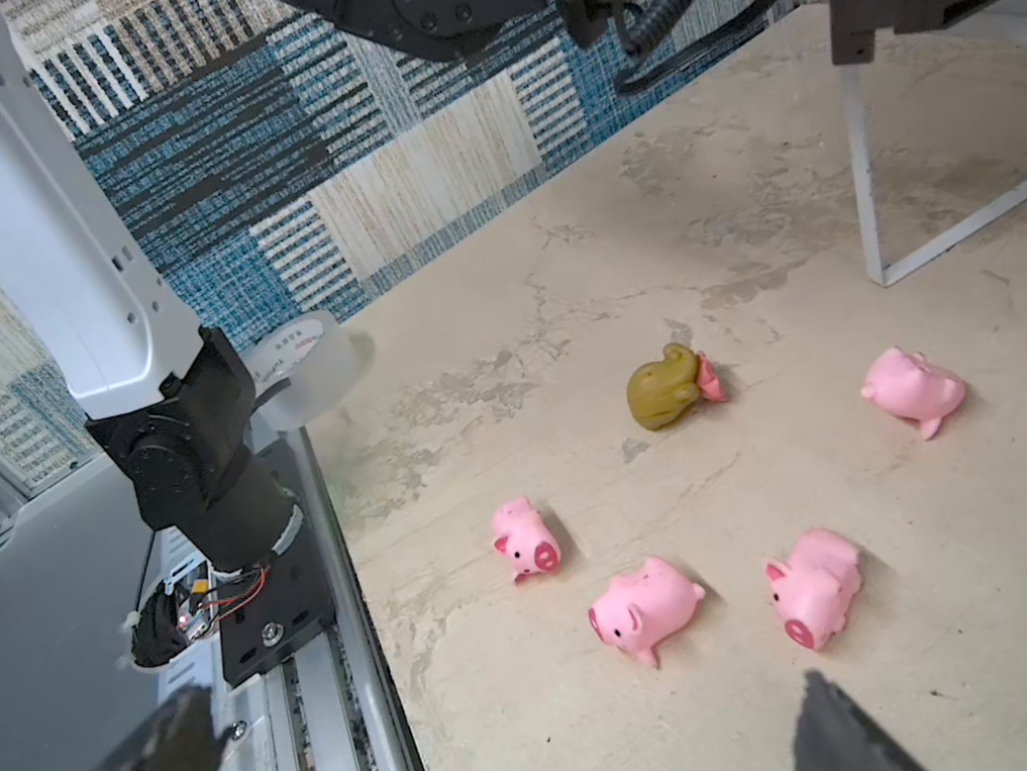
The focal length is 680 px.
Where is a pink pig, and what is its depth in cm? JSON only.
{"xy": [648, 605], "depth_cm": 29.7}
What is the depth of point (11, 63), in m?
0.317
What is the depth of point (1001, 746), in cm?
23.3
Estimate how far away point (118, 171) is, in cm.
64.7
